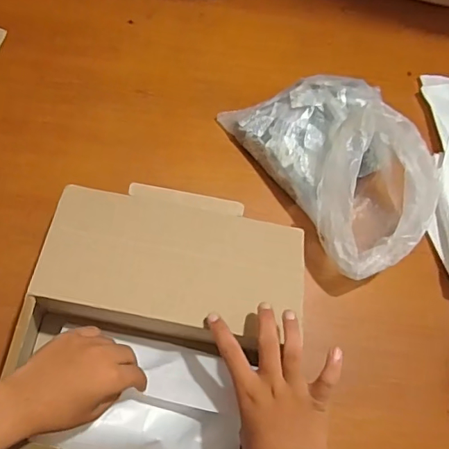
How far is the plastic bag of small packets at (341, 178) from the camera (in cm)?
57.9
